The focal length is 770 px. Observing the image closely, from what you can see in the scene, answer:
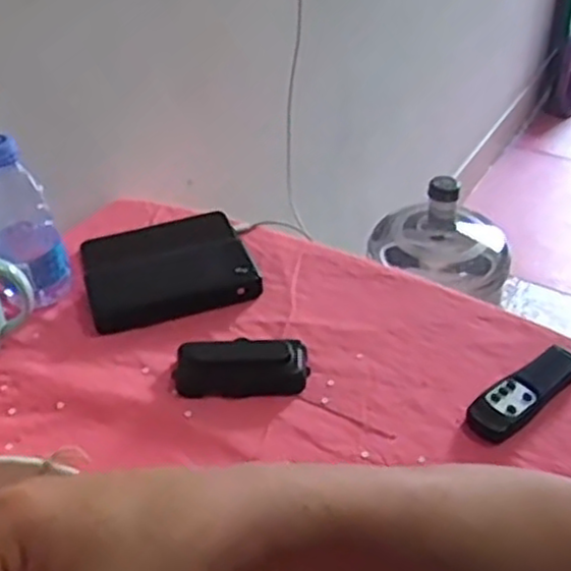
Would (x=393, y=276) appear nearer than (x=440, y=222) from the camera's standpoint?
Yes

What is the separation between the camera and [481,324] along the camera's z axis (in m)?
0.69

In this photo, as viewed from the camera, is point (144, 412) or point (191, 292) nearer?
point (144, 412)

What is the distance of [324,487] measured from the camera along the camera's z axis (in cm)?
33.6

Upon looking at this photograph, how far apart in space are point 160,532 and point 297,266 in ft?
1.57

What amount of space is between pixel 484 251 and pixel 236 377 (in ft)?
3.32

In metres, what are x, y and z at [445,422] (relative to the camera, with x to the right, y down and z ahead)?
(0.125, 0.107, 0.601)

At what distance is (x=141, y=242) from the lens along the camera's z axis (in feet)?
2.58

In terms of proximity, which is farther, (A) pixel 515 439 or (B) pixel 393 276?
(B) pixel 393 276

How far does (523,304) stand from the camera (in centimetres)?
191.6

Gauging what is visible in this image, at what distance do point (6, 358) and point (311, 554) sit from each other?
1.389 feet

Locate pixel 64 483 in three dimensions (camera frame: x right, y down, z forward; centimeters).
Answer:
(-8.4, 7.6, 30.0)

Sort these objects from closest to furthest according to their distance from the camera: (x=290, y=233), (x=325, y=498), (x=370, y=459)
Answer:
1. (x=325, y=498)
2. (x=370, y=459)
3. (x=290, y=233)

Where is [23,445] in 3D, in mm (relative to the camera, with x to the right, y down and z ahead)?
(-200, 122, 601)

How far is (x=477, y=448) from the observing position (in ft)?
1.91

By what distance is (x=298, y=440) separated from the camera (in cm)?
59.6

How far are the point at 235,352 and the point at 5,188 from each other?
248 mm

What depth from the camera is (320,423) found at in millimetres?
608

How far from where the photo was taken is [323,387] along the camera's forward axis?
0.64 m

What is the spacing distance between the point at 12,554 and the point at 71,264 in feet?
1.64

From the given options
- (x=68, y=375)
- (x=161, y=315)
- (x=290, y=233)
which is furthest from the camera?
(x=290, y=233)

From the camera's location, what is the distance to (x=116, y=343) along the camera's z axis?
2.233 feet

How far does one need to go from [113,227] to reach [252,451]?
33.6cm
